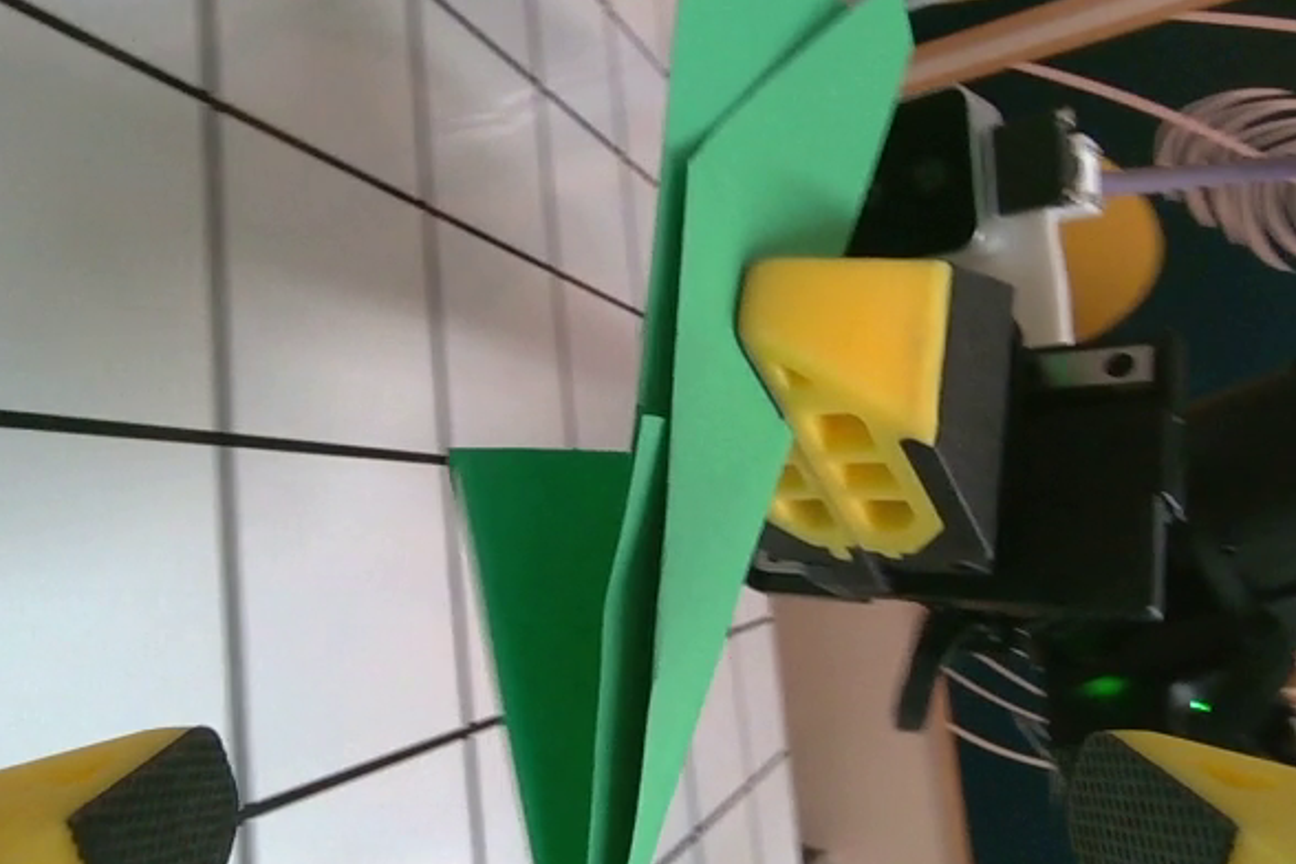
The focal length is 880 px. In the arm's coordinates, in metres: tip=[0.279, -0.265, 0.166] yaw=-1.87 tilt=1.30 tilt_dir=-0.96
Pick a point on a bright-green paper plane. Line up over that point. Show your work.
Bright-green paper plane: pixel (655, 512)
Going straight down, the gripper lands: left of the image
Offset right in the image ≈ 0.025 m
Offset up in the image ≈ 0.039 m
Image right, in the arm's axes = (cos(yaw), sin(yaw)) = (cos(-1.87), sin(-1.87)) = (-0.295, -0.956)
Image up, in the arm's axes = (-sin(yaw), cos(yaw)) = (0.956, -0.295)
Move = offset right * image right + offset up * image up = 0.025 * (-0.295, -0.956) + 0.039 * (0.956, -0.295) = (0.030, -0.035) m
New position = tip + move = (0.279, -0.265) + (0.030, -0.035) = (0.309, -0.300) m
Length of the move = sqrt(0.030^2 + (-0.035)^2) = 0.046 m
Already lined up (within 0.02 m)? 0.046 >= 0.02, so no
